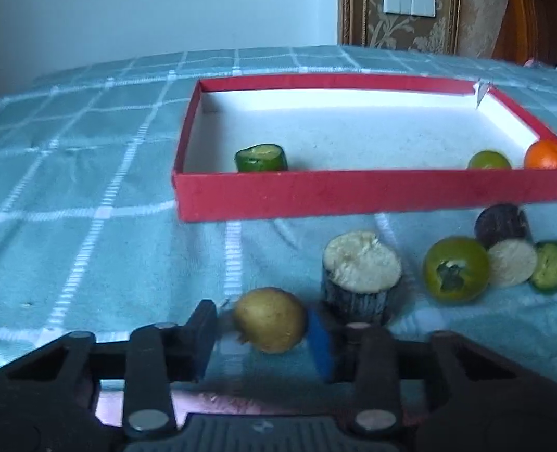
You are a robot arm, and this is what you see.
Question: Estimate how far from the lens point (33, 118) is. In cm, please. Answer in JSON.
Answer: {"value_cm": 39.3}

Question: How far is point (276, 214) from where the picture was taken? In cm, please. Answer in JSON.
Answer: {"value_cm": 22.8}

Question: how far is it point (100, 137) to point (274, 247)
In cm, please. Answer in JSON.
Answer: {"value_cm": 22.5}

